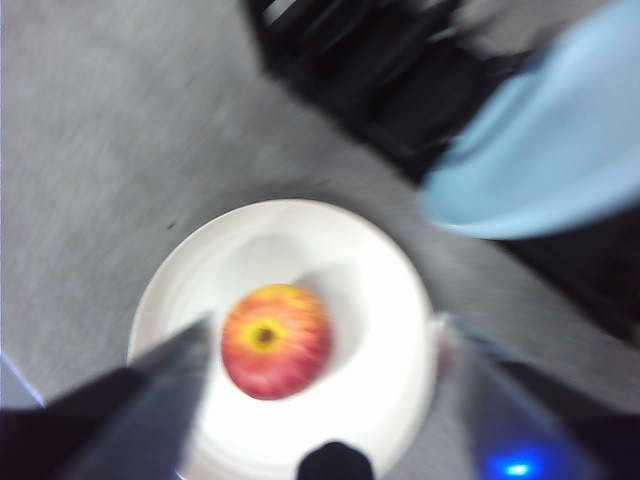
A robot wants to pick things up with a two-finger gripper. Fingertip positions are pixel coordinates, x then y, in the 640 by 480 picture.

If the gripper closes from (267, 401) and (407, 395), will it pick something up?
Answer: No

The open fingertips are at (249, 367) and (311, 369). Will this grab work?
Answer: No

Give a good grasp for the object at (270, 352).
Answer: [[271, 270], [295, 411]]

